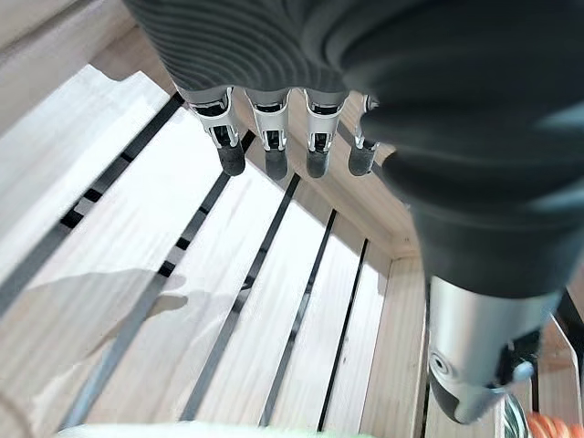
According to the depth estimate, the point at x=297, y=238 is 0.35 m from the camera.
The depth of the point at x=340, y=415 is 0.34 m.
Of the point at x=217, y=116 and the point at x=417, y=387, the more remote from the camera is the point at x=417, y=387.
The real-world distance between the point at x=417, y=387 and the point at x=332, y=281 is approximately 0.15 m.
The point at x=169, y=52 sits 0.08 m from the camera.
